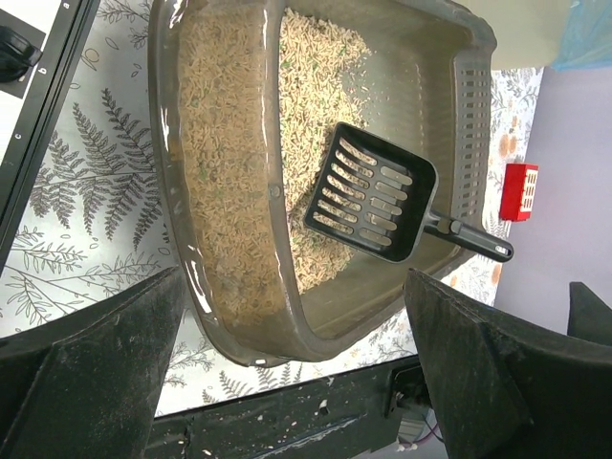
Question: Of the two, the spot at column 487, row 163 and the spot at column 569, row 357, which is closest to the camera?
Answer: the spot at column 569, row 357

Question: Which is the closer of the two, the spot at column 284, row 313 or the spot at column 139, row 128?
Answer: the spot at column 284, row 313

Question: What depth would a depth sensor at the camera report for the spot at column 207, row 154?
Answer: 7.1 inches

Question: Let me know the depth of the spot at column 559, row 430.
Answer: 2.5 inches

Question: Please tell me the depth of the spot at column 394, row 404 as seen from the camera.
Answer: 20.4 inches

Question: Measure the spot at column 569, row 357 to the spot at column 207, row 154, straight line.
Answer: 6.2 inches

